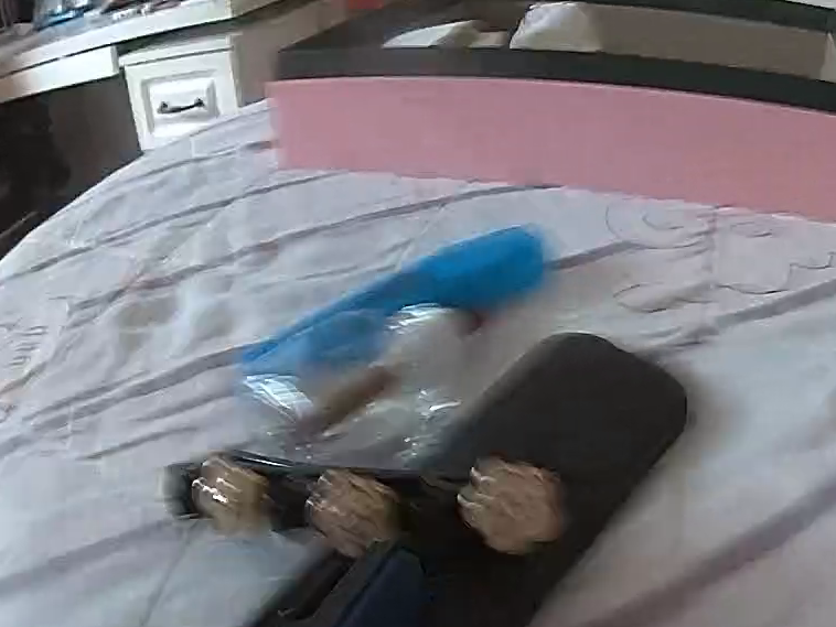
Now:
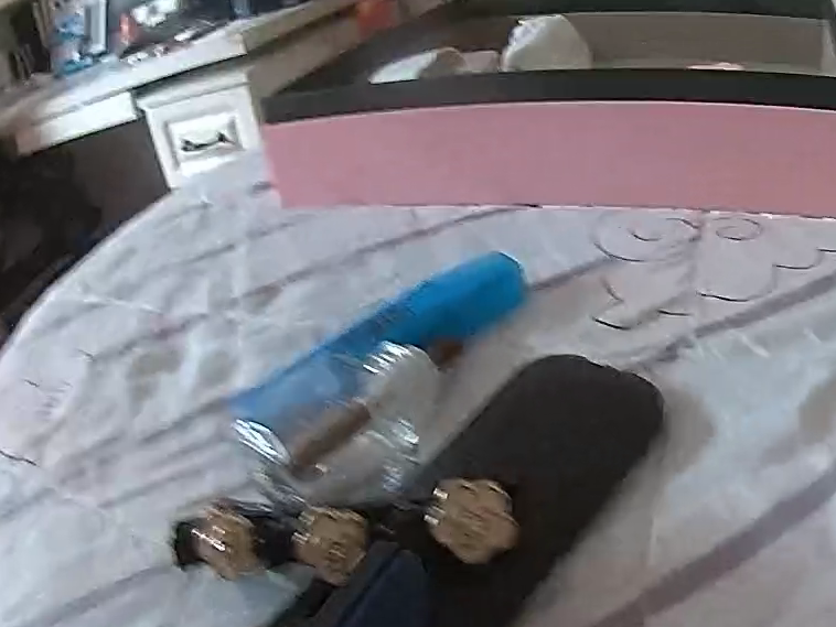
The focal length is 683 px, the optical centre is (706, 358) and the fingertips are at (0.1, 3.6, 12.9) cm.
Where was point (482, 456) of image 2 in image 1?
[512, 433]
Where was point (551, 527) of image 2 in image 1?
[585, 506]
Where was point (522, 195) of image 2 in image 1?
[532, 175]
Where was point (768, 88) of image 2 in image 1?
[787, 91]
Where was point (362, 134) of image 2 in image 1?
[372, 99]
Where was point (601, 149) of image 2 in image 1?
[620, 135]
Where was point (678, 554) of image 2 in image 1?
[718, 534]
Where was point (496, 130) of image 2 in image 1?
[511, 107]
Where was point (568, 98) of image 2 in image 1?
[586, 81]
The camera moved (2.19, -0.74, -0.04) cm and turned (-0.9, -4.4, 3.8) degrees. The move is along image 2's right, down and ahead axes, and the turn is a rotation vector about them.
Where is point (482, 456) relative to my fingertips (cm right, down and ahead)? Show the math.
In image 1: (512, 433)
Lens distortion: small
Without the rotation = (512, 433) rotated by (0.9, 4.4, -3.8) degrees = (573, 432)
Parallax in x = 573 - 482 = 91 px
Pixels from centre = 573 - 706 = -133 px
Depth = (focal length * move right - pixels from centre * move ahead) / parallax = (683 * 2.19 - (-133) * (-0.04)) / 91 = (1495.77 - 5.32) / 91 = 1490.45 / 91 = 16.4 cm
Right of the camera ≈ -5.6 cm
Down from the camera ≈ 2.5 cm
Offset = (right, down, depth) - fingertips = (-5.6, 2.5, 16.4) - (0.1, 3.6, 12.9) = (-5.7, -1.1, 3.5) cm
If I closed now, would that point be between the fingertips? no
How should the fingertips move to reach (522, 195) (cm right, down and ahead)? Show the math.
In image 1: (532, 175)
Lens distortion: small
Without the rotation = (532, 175) rotated by (0.9, 4.4, -3.8) degrees = (574, 177)
Parallax in x = 574 - 522 = 52 px
Pixels from centre = 574 - 706 = -132 px
Depth = (focal length * move right - pixels from centre * move ahead) / parallax = (683 * 2.19 - (-132) * (-0.04)) / 52 = (1495.77 - 5.28) / 52 = 1490.49 / 52 = 28.7 cm
Right of the camera ≈ -8.1 cm
Down from the camera ≈ -7.2 cm
Offset = (right, down, depth) - fingertips = (-8.1, -7.2, 28.7) - (0.1, 3.6, 12.9) = (-8.2, -10.8, 15.8) cm
If I closed now, would that point be between the fingertips? no
